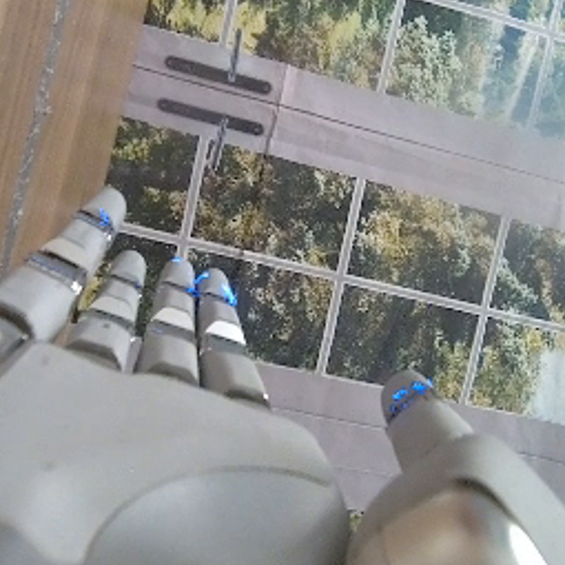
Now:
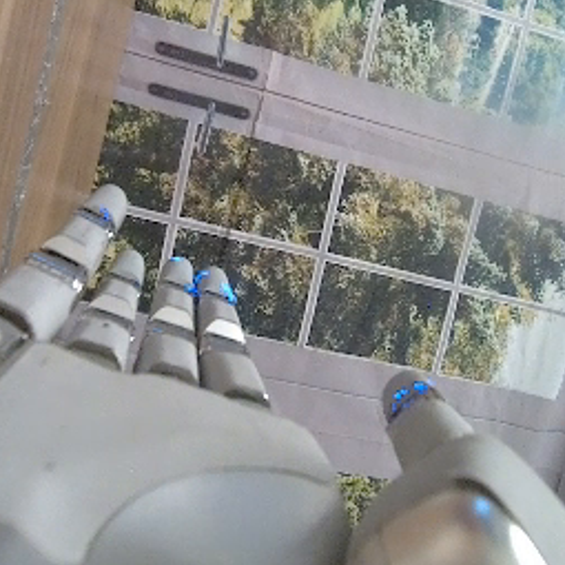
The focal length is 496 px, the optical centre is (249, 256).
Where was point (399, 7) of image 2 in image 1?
[419, 18]
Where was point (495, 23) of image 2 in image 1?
[519, 33]
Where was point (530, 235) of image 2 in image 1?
[562, 255]
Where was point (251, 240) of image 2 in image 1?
[266, 261]
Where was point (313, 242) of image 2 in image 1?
[331, 263]
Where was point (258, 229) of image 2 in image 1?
[273, 250]
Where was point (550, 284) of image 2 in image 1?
out of view
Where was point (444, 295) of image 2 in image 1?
[470, 319]
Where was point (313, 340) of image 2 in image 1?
[332, 367]
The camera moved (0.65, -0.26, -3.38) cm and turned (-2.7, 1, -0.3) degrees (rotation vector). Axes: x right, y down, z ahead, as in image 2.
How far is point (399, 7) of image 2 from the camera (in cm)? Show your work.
In image 1: (419, 18)
Lens distortion: small, but non-square pixels can throw off triangulation
Depth ≈ 62.4 cm
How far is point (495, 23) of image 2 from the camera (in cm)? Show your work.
In image 1: (519, 33)
Lens distortion: small, but non-square pixels can throw off triangulation
Depth ≈ 63.9 cm
